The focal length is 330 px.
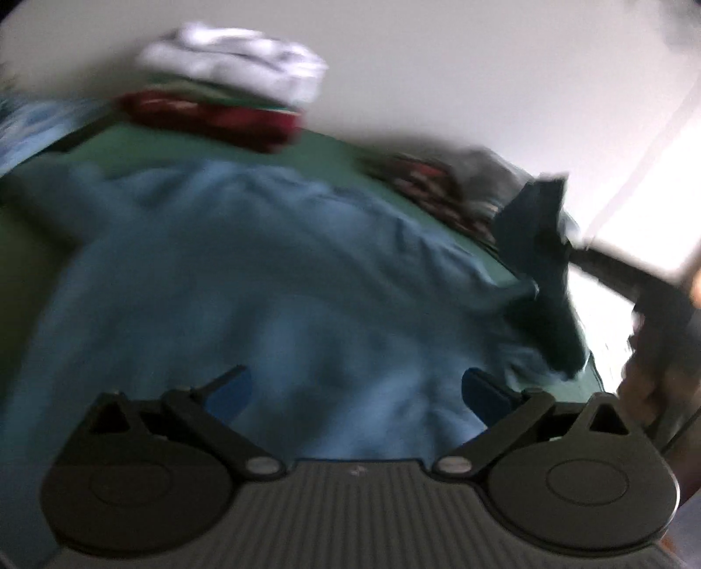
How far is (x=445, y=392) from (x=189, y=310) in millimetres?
188

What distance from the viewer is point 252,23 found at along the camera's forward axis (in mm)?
396

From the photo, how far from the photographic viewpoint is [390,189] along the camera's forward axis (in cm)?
47.7

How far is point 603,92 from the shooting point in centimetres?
44.7

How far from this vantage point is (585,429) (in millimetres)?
64

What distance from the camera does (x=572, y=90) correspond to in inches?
18.19

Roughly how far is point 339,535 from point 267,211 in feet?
0.981

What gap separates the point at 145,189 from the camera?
9.54 inches

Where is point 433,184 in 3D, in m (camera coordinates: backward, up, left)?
(-0.491, 0.174, -0.117)

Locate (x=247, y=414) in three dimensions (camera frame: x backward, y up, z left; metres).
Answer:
(-0.163, -0.066, 0.061)

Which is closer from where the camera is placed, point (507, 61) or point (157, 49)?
point (157, 49)

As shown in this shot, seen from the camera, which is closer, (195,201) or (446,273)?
(195,201)

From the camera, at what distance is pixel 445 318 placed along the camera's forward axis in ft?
0.945

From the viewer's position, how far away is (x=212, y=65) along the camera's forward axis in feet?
1.025

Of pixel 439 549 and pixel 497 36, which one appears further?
pixel 497 36

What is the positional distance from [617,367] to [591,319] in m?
0.169

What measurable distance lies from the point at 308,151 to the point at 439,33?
32.2 cm
